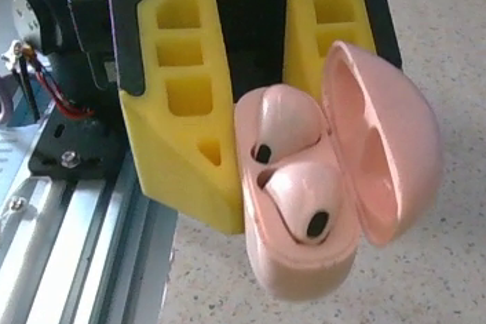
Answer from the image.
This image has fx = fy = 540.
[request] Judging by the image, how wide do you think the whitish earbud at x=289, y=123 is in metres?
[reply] 0.014 m.
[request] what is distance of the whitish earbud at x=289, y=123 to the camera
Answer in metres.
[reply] 0.111 m.
